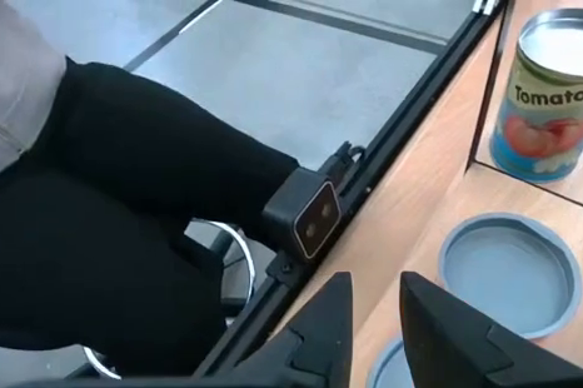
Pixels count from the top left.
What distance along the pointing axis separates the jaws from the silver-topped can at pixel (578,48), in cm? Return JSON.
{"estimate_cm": 16.4}
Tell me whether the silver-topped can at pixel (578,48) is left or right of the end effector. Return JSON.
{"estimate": "right"}
